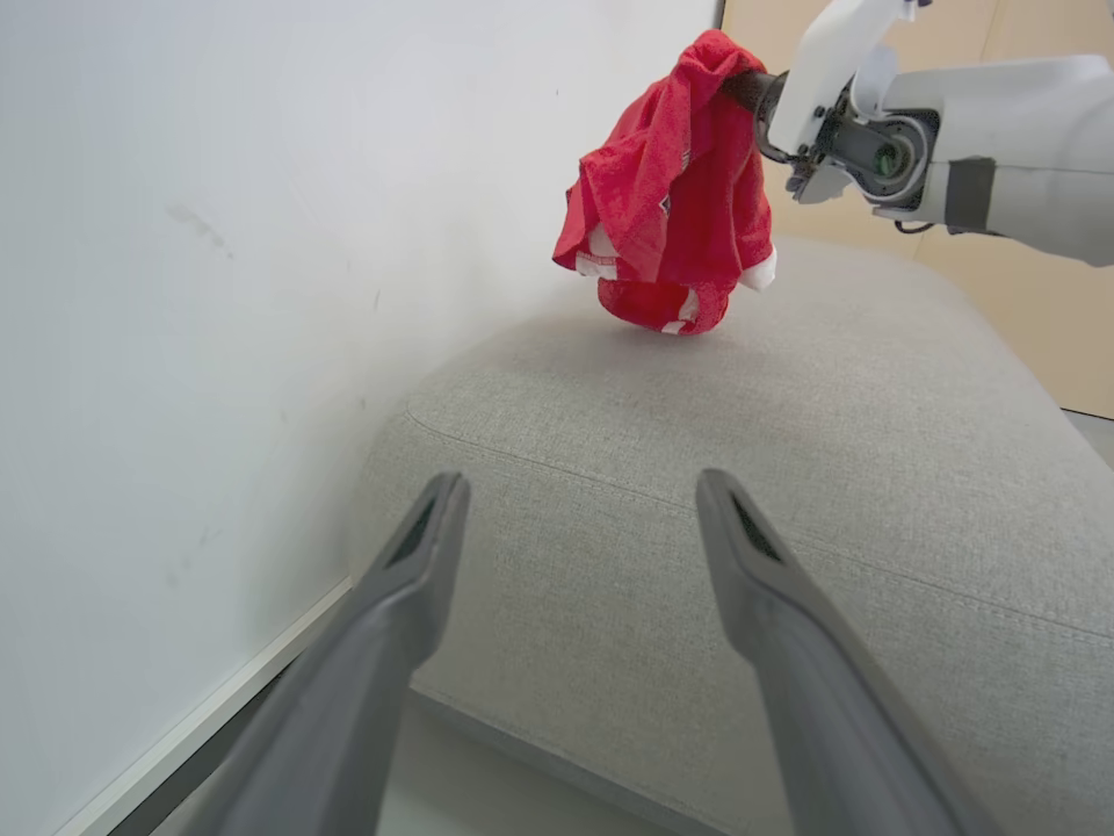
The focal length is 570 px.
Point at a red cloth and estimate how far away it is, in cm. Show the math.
Location: (667, 224)
Edges: (618, 124), (770, 267)
Size in pixels = sqrt((770 - 618)^2 + (267 - 124)^2) = 209 px
Actual size: about 16.1 cm
Depth = focal length * actual size / size in pixels = 570 * 16.1 / 209 = 43.9 cm
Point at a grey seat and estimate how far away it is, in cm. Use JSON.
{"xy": [853, 396], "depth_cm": 41.0}
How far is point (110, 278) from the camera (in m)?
0.323
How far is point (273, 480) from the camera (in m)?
0.478
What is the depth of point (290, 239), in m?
0.432
